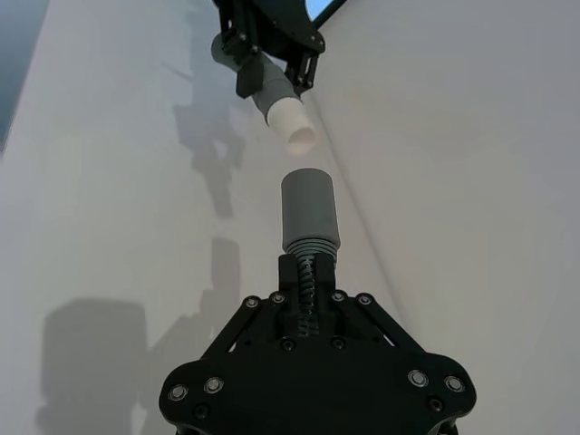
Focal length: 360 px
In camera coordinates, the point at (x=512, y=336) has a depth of 0.41 m.
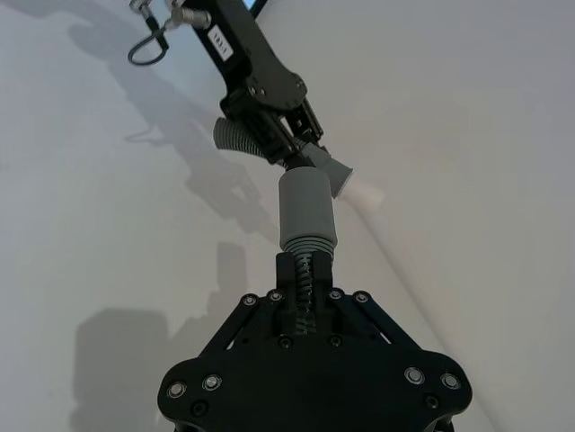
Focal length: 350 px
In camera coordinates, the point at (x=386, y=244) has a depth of 0.52 m.
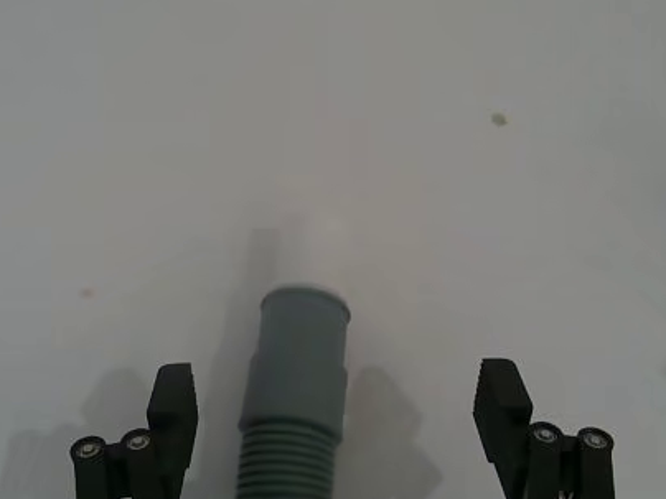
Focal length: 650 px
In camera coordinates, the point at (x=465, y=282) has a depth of 0.22 m.
